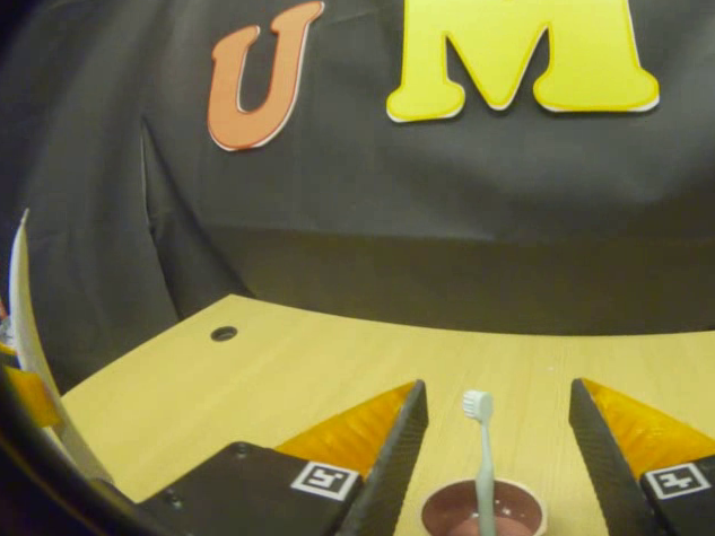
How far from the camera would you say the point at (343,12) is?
I'd say 17.4 in.
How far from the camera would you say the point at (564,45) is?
I'd say 11.2 in.
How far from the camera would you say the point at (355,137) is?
I'd say 19.0 in.
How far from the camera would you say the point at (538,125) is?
I'd say 13.4 in.
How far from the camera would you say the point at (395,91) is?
I'd say 16.8 in.
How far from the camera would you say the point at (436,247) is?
I'd say 18.8 in.
